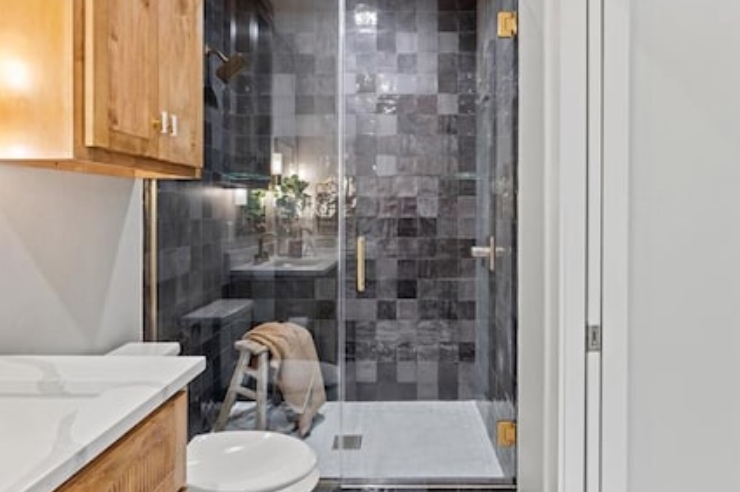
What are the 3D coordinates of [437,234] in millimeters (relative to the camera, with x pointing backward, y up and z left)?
(-3544, 60, -346)

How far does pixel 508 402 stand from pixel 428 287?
0.94 m

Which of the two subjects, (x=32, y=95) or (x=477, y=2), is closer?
(x=32, y=95)

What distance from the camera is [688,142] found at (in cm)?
173

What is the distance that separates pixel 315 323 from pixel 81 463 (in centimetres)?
221

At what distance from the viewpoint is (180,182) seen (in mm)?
2782

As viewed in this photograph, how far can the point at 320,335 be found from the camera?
3.30 meters

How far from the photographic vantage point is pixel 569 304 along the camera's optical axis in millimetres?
1821

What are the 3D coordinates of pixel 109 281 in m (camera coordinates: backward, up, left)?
(-2.25, -0.11, 0.82)

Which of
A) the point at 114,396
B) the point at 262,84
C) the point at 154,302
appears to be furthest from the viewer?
the point at 262,84

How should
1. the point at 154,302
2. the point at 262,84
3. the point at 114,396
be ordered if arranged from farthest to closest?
the point at 262,84 > the point at 154,302 > the point at 114,396

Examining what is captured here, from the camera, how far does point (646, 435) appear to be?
71.4 inches

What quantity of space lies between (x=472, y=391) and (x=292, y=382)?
0.94 metres

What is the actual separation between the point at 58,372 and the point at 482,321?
226 centimetres

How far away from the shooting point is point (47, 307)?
1903 mm

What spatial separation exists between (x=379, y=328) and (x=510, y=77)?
148cm

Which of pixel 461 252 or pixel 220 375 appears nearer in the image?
pixel 220 375

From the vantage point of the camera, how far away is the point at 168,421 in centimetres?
152

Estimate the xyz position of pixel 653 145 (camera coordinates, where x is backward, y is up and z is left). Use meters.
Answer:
(-1.76, 0.26, -0.74)

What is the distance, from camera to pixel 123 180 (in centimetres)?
232

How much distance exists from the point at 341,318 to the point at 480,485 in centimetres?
105

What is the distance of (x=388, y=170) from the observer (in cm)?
346

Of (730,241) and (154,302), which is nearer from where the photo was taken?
(730,241)
